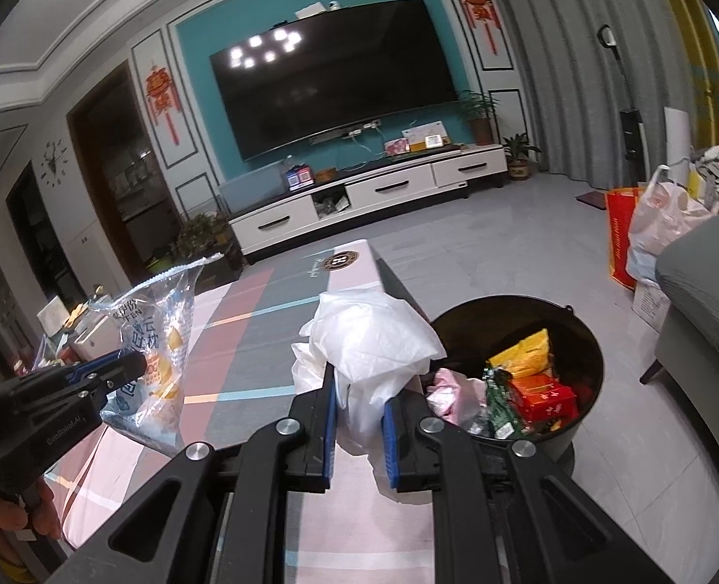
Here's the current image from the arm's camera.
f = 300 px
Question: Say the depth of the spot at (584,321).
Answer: 0.75 meters

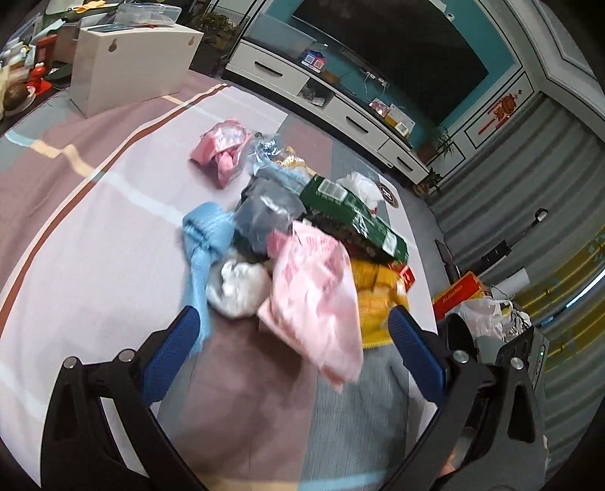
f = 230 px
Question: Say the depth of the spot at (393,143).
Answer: 1.73 meters

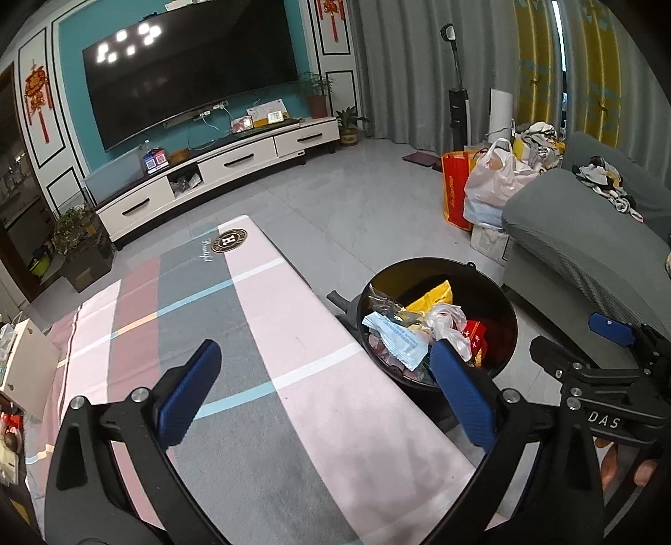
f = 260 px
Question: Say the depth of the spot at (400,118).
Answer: 2.01 meters

